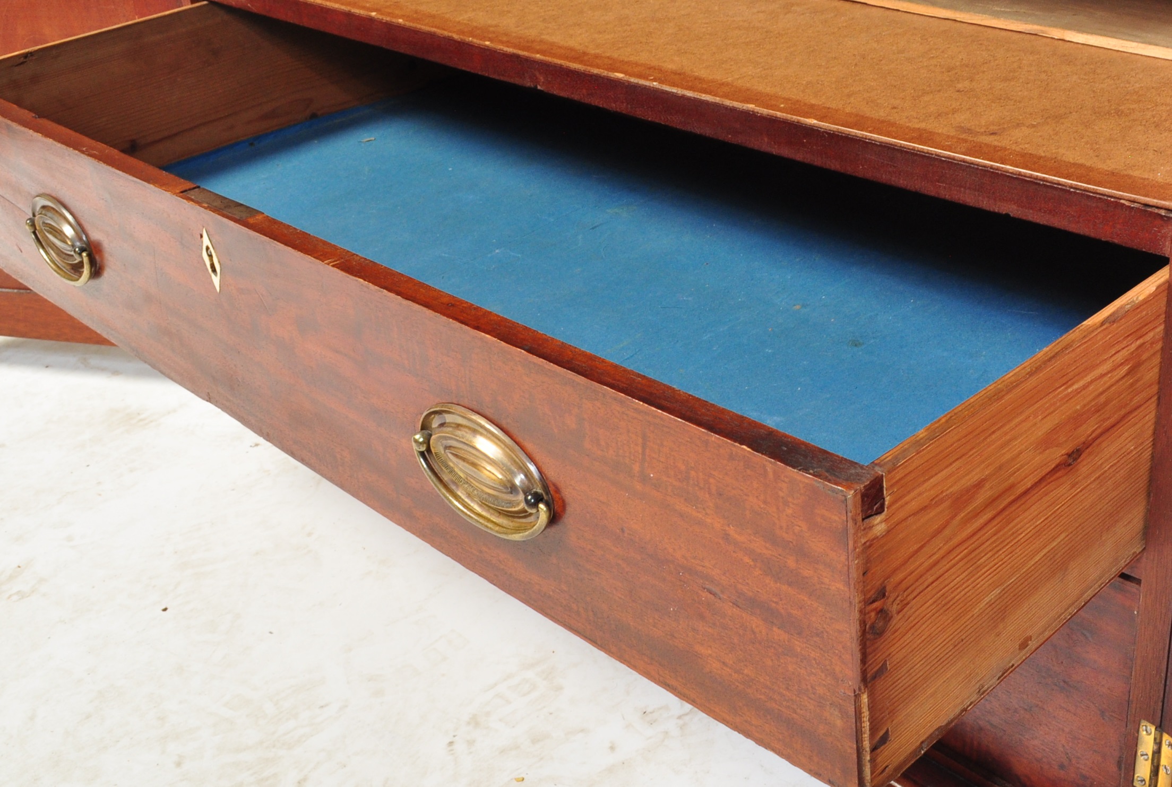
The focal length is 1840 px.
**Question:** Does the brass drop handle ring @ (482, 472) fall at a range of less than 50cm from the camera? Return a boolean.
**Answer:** False

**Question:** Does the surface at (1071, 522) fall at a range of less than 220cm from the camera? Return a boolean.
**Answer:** True

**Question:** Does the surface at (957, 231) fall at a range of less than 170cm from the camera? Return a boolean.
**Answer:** True

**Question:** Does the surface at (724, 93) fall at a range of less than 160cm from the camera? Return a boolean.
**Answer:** True

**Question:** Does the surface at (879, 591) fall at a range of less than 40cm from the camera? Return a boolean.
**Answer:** False

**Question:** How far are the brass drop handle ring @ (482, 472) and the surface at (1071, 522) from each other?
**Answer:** Around 11.5in.

